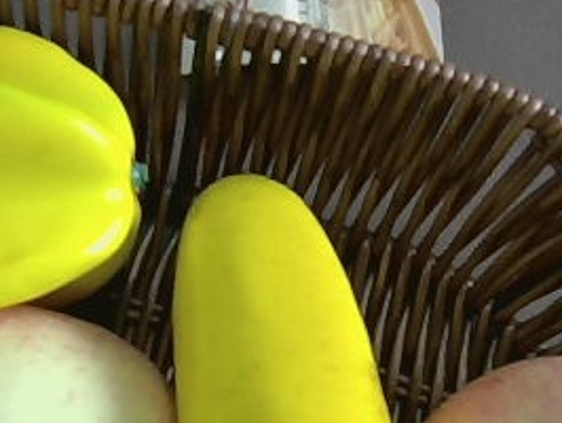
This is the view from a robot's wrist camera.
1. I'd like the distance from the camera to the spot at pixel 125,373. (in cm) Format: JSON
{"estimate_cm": 18}
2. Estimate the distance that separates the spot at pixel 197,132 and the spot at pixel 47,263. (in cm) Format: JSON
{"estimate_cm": 6}
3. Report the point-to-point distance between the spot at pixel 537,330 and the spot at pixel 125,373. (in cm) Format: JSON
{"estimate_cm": 11}
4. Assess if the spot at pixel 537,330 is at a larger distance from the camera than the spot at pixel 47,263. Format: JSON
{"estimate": true}
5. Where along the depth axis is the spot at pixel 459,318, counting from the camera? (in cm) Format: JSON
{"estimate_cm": 24}
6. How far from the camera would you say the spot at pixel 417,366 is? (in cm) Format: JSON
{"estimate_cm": 24}
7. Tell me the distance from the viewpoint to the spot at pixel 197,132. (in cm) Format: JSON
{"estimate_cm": 23}
